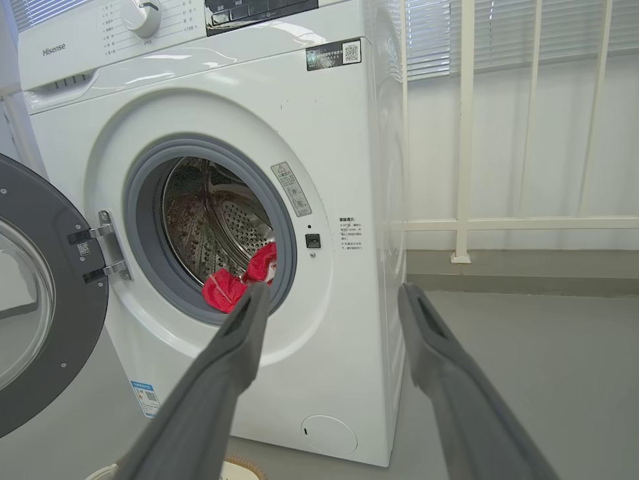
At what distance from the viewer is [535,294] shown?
1.05 m

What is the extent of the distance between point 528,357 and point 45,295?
1012 mm

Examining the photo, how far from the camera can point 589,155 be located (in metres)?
0.98

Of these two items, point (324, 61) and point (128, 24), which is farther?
point (128, 24)

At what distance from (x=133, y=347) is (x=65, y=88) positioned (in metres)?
0.49

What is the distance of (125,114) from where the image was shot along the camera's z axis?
48.4 centimetres

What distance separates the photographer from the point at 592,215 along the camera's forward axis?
1050 millimetres

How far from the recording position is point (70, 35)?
462 millimetres

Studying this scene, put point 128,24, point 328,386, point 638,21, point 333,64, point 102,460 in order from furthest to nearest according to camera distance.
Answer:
point 638,21, point 102,460, point 328,386, point 128,24, point 333,64

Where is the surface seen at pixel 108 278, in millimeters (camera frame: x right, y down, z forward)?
(-392, 71, 595)

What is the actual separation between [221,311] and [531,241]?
3.655 feet

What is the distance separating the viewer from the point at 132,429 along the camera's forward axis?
2.406 ft

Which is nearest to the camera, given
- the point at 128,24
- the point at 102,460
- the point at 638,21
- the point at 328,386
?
the point at 128,24

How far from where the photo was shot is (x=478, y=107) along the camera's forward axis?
1.04 metres

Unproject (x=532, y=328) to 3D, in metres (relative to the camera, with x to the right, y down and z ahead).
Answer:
(0.588, 0.246, 0.895)

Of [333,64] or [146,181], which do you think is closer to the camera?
[333,64]

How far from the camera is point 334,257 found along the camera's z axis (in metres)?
0.45

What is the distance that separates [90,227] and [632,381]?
1.14m

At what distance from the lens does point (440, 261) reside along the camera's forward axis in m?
1.18

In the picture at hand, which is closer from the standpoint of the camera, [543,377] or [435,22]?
[543,377]

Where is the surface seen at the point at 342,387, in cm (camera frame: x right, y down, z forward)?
(3.4, 23.4, 51.8)

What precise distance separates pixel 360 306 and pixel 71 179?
0.53 m

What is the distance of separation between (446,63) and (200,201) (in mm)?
866
